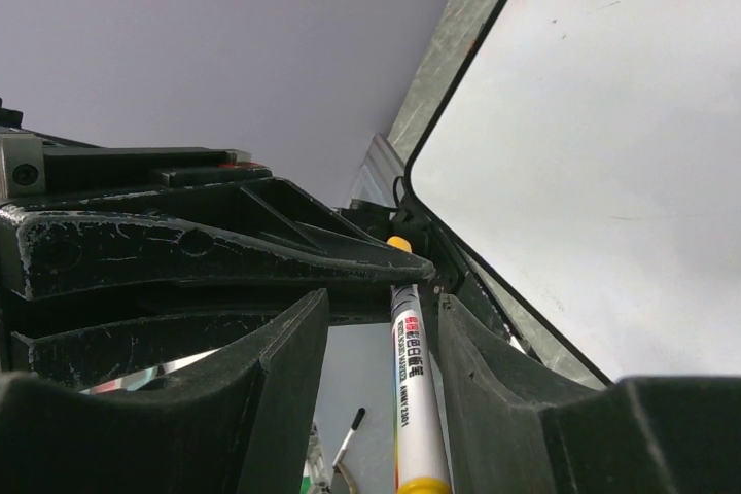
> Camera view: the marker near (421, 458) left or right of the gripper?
Hmm, right.
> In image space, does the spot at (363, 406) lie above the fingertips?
No.
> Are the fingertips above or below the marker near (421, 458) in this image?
In the image, the fingertips are above the marker near (421, 458).
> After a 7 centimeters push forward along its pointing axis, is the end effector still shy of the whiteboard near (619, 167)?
yes
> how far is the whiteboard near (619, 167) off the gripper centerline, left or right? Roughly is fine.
It comes to 13 centimeters to the right.
